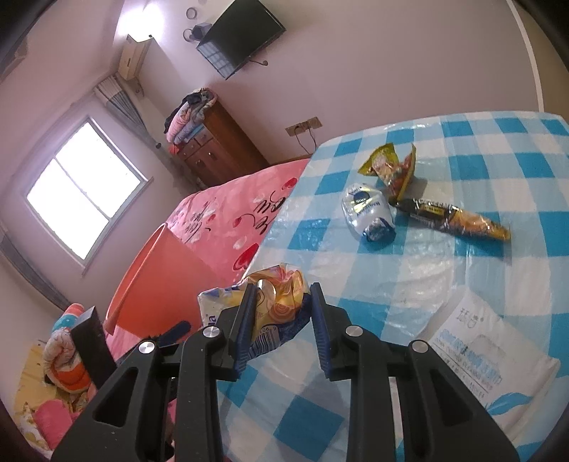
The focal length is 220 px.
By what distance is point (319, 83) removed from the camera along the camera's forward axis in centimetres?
122.7

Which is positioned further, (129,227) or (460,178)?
(129,227)

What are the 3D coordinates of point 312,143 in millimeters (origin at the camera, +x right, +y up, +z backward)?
(220, 780, -1741)

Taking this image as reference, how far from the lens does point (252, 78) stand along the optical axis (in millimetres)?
1396

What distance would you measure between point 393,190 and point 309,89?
1447 mm

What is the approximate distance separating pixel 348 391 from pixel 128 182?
10.039 feet

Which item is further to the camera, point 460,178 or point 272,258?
point 272,258

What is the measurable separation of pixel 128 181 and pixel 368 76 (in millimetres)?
2829

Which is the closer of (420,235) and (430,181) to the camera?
(420,235)

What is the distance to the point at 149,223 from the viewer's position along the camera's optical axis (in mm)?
2397

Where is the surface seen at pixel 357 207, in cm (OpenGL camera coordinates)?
(9.0, 3.6, -26.6)

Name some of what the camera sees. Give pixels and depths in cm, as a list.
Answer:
- pink bed (228, 210): 86.3 cm
- wooden dresser (213, 149): 194.9 cm
- yellow-red wrapper (388, 167): 24.3 cm
- blue checked tablecloth (462, 149): 22.4 cm

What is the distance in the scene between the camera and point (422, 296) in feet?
0.548

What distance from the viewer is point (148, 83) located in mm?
1827

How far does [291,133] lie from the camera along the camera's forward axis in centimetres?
175.8

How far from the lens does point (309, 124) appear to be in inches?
62.47

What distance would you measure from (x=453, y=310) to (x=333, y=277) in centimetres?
13.9

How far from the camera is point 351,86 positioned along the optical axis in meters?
1.136
